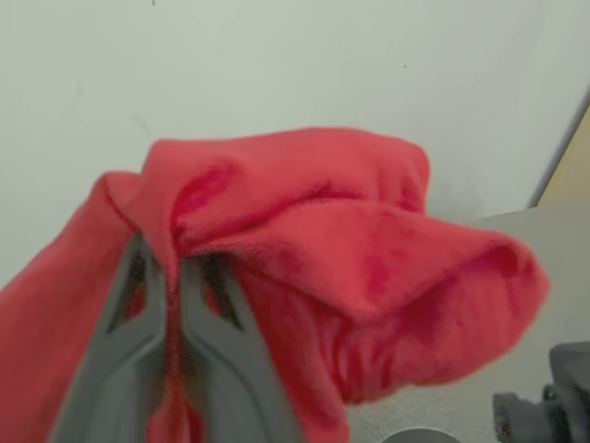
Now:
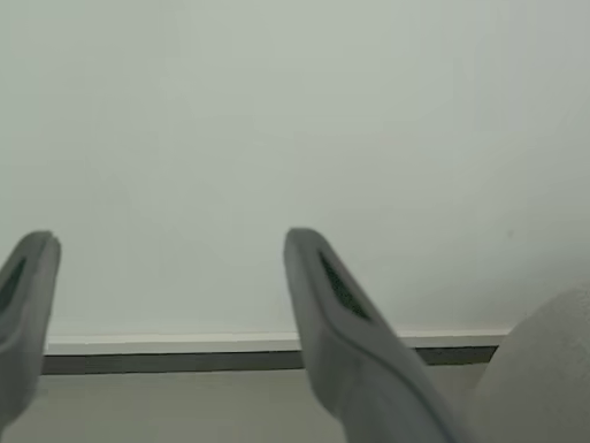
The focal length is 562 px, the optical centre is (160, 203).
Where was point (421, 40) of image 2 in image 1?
[72, 76]
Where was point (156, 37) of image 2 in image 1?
out of view
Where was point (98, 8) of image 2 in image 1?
out of view
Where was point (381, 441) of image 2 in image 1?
on the gripper
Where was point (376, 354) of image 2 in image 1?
on the gripper
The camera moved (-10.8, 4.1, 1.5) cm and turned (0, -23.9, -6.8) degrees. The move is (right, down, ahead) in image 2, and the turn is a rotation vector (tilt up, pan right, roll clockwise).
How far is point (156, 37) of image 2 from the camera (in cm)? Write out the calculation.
Same point in image 1: out of view, so can't triangulate
Depth ~ 60.5 cm
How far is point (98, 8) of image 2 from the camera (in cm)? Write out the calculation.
Same point in image 1: out of view, so can't triangulate
Depth ~ 58.1 cm
